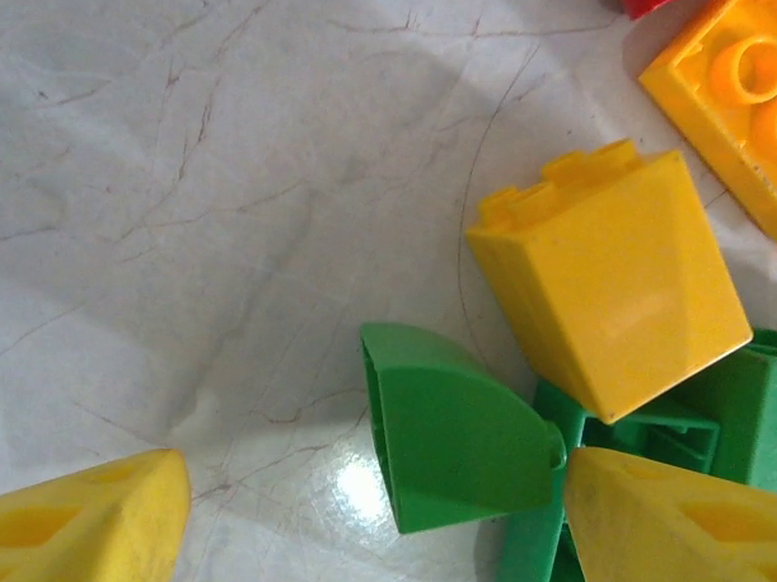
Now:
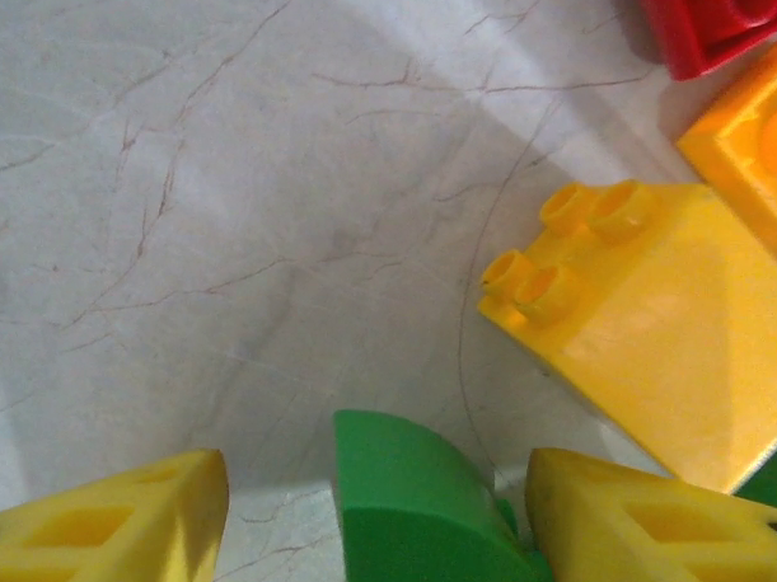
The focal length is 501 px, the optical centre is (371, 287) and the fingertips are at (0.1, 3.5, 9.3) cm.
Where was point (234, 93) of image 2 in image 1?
[263, 37]
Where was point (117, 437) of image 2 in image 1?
[159, 342]
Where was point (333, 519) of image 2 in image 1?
[349, 420]
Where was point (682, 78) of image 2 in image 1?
[637, 16]
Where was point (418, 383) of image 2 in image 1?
[423, 293]
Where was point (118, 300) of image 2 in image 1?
[162, 217]
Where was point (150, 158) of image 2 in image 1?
[191, 92]
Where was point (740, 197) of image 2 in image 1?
[693, 121]
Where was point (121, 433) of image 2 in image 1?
[162, 339]
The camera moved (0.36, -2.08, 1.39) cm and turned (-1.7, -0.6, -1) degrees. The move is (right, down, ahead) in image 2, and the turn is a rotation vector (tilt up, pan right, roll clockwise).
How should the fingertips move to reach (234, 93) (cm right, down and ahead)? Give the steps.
In image 1: (263, 37)
Lens distortion: small
Without the rotation = (263, 37) rotated by (1.7, 0.6, 1) degrees = (271, 17)
Parallax in y = 17 - 93 = -76 px
Pixels from centre = 17 - 287 = -270 px
Depth = (focal length * move down - pixels from centre * move ahead) / parallax = (501 * (-2.08) - (-270) * 1.39) / (-76) = (-1042.08 - (-375.3)) / (-76) = -666.78 / (-76) = 8.8 cm
Right of the camera = (x - centre x) * depth / focal length = (234 - 371) * 8.8 / 501 = -2.4 cm
Down from the camera = (y - centre y) * depth / focal length = (93 - 287) * 8.8 / 501 = -3.4 cm
From the fingertips = (right, down, depth) - fingertips = (-2.4, -3.4, 8.8) - (0.1, 3.5, 9.3) = (-2.5, -6.9, -0.5) cm
Between the fingers? no
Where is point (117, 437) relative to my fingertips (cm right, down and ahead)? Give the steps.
In image 1: (159, 342)
Lens distortion: small
Without the rotation = (159, 342) rotated by (1.7, 0.6, 1) degrees = (165, 323)
Parallax in y = 323 - 437 = -114 px
Pixels from centre = 323 - 287 = 36 px
Depth = (focal length * move down - pixels from centre * move ahead) / parallax = (501 * (-2.08) - 36 * 1.39) / (-114) = (-1042.08 - 50.04) / (-114) = -1092.12 / (-114) = 9.6 cm
Right of the camera = (x - centre x) * depth / focal length = (117 - 371) * 9.6 / 501 = -4.9 cm
Down from the camera = (y - centre y) * depth / focal length = (437 - 287) * 9.6 / 501 = 2.9 cm
From the fingertips = (right, down, depth) - fingertips = (-4.9, 2.9, 9.6) - (0.1, 3.5, 9.3) = (-5.0, -0.6, 0.3) cm
Between the fingers? maybe
